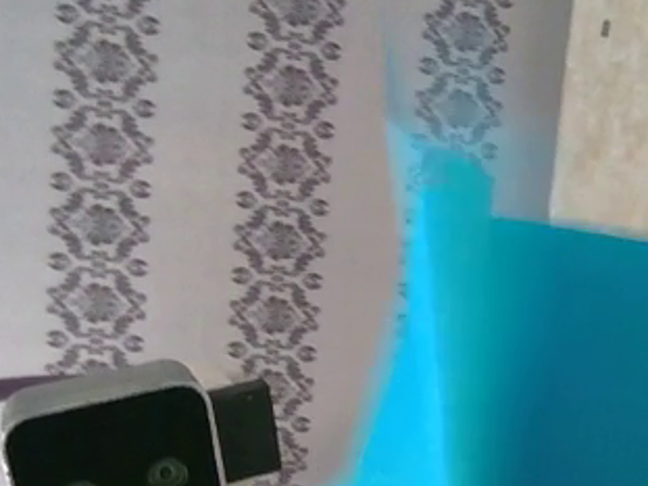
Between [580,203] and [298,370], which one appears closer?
[580,203]

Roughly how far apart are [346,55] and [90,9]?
0.17m

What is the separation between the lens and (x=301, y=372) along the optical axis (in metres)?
0.62

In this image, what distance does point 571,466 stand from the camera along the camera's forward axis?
0.10 meters

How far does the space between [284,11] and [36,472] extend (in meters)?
0.47

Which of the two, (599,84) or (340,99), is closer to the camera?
(599,84)

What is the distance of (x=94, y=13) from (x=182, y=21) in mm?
54

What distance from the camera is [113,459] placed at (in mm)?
172

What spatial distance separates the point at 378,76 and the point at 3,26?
0.24 meters

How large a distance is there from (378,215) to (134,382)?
17.66 inches

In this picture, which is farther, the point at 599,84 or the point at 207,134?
the point at 207,134

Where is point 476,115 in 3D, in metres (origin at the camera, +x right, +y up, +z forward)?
(0.114, 0.094, 0.617)

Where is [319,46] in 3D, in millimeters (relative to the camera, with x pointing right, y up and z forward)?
(-1, 135, 596)

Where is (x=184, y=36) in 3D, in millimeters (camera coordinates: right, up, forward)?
(-90, 135, 587)

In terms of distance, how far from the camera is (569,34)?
591 mm

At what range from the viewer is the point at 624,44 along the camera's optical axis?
49.5 centimetres

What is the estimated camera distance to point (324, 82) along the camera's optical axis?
0.60 m

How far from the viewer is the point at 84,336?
23.75 inches

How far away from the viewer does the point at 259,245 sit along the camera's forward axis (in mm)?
607

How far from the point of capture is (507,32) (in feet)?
2.01

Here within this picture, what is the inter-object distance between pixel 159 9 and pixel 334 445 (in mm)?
332
